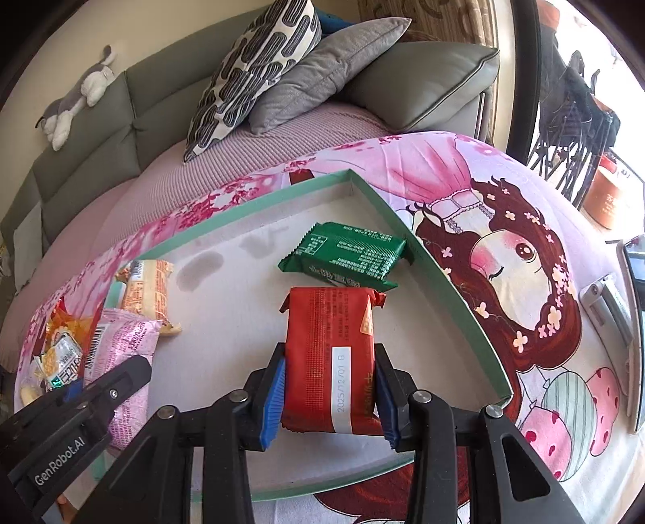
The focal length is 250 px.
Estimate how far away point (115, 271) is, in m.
0.260
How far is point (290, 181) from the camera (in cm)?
27.1
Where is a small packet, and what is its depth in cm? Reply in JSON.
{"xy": [337, 253], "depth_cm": 15.9}
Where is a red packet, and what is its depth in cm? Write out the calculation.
Location: (330, 331)
Edge pixels: (286, 359), (374, 361)
Apparent size = √((374 − 286)² + (361 − 359)²) = 88 px
Real size ≈ 3.8 cm
Distance = focal length × real size / apparent size = 250 × 3.8 / 88 = 10.8 cm
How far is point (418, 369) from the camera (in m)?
0.131
